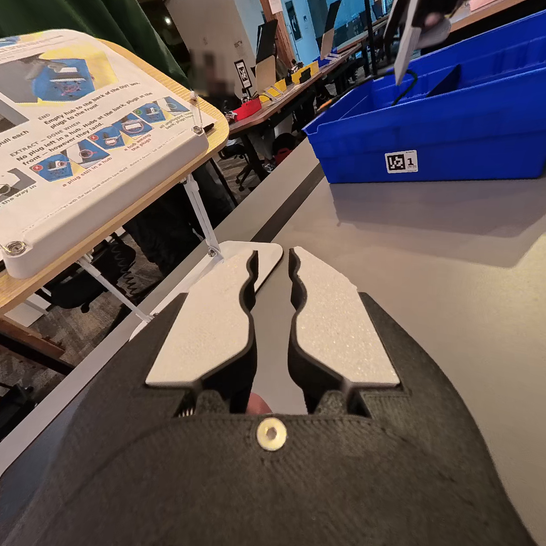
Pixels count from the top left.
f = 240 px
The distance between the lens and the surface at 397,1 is 34.6 centimetres.
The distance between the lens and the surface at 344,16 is 445.0 centimetres.
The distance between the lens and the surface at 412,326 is 19.3 centimetres.
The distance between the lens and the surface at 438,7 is 29.3 centimetres.
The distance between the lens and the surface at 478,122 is 23.2 centimetres.
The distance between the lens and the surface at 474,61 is 33.8 centimetres.
